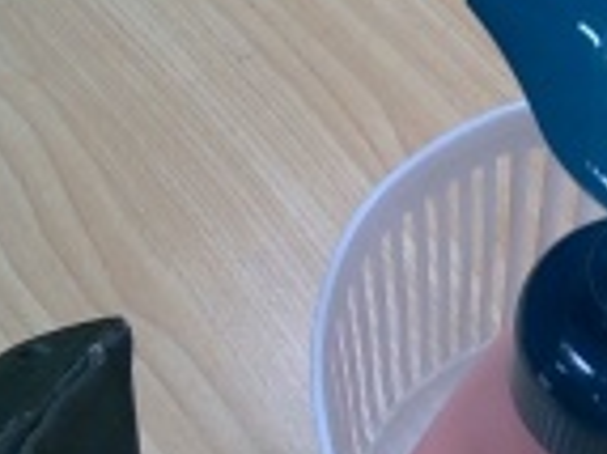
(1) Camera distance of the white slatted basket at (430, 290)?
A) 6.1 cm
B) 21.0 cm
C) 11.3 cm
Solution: B
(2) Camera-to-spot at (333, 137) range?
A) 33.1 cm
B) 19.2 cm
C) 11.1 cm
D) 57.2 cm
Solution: A
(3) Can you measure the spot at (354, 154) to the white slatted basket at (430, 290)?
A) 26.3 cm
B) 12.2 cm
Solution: B
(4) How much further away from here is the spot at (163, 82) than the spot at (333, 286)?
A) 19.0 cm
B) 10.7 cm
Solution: A
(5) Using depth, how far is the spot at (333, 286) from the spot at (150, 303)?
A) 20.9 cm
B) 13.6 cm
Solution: B
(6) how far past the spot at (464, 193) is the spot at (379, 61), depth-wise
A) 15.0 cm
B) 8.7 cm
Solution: A
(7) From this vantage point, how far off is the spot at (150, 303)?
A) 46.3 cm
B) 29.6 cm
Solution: B
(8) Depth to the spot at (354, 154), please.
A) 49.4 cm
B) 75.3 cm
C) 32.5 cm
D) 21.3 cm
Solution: C
